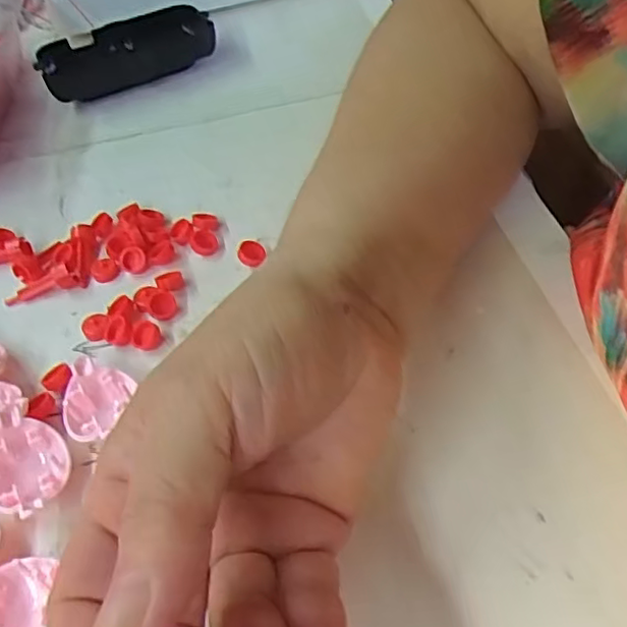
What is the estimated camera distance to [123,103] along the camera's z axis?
40.0 centimetres

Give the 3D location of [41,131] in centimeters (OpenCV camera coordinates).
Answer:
(-16.5, -11.0, 38.5)

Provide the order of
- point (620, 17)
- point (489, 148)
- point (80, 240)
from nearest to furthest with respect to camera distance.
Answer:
point (620, 17) → point (489, 148) → point (80, 240)

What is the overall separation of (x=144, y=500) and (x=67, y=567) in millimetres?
41

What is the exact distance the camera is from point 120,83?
411 mm

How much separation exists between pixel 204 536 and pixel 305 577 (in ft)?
0.12

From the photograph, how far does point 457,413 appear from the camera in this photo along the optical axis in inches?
9.32

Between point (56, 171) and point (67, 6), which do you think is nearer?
point (56, 171)

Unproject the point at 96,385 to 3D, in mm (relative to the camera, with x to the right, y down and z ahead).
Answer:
(-86, 28, 250)

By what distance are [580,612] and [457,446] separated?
6.3 centimetres

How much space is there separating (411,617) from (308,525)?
0.05 m

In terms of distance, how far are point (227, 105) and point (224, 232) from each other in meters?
0.12

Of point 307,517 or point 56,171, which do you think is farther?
point 56,171

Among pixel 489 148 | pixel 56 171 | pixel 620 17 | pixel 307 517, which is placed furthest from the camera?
pixel 56 171

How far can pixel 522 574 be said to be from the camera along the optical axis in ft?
0.64

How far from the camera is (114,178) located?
0.35 metres

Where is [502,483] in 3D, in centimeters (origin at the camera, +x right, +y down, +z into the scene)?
(6.4, 5.8, 21.6)

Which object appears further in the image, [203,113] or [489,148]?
[203,113]

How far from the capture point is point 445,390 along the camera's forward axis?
24.4 cm

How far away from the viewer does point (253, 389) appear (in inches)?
5.96

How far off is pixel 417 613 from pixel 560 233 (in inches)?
7.28

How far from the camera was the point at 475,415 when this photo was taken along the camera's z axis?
23.6 cm

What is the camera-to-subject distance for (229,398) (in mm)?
149
